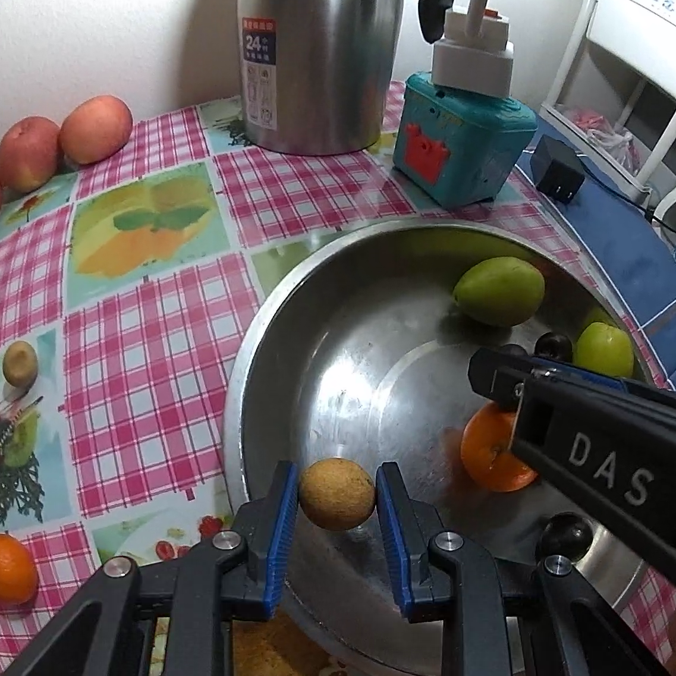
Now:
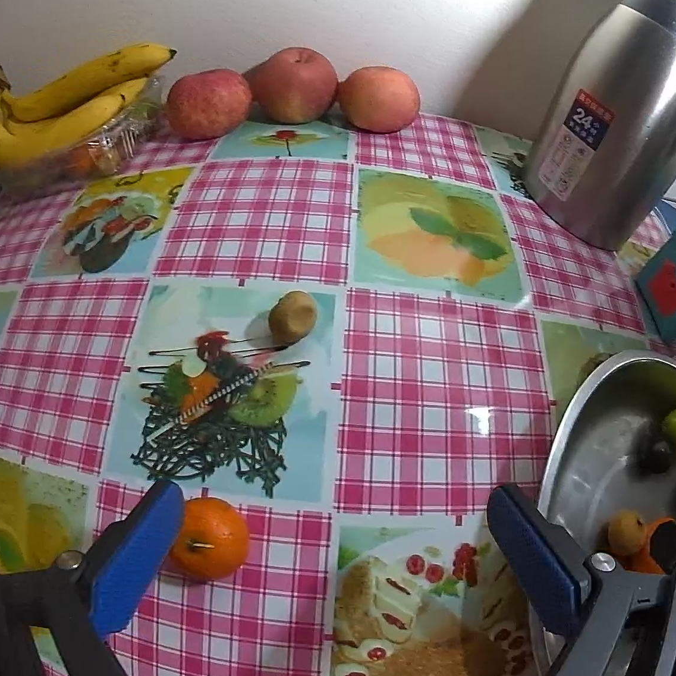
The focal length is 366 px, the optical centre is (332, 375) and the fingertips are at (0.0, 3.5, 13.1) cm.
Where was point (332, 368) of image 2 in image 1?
[57, 393]
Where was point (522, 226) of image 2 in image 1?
[232, 175]
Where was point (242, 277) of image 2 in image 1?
out of view
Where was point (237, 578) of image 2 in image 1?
[46, 601]
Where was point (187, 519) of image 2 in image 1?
out of view
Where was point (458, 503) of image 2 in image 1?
[184, 477]
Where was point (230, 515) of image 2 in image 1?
[5, 543]
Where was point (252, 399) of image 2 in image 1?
[14, 445]
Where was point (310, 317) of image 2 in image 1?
[26, 359]
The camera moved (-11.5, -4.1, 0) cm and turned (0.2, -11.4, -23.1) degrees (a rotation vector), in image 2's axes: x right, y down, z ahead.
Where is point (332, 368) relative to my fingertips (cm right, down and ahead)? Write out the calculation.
Match in image 1: (57, 393)
Lens distortion: too large to triangulate
Depth ≈ 19.5 cm
Right of the camera = (x - centre x) × depth / focal length = (332 - 332) × 19.5 / 366 = 0.0 cm
Down from the camera = (y - centre y) × depth / focal length = (368 - 375) × 19.5 / 366 = -0.4 cm
Offset = (right, down, depth) - fingertips = (0.0, -0.4, 19.5) - (0.0, 3.5, 13.1) = (0.0, -3.9, 6.4) cm
Is that point where the fingertips would close? no
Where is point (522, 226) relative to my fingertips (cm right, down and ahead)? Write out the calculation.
Match in image 1: (232, 175)
Lens distortion: too large to triangulate
Depth ≈ 24.9 cm
Right of the camera ≈ 15.3 cm
Down from the camera ≈ -12.1 cm
Offset = (right, down, depth) - fingertips = (15.3, -12.1, 24.9) - (0.0, 3.5, 13.1) = (15.3, -15.6, 11.8) cm
Is that point where the fingertips would close? no
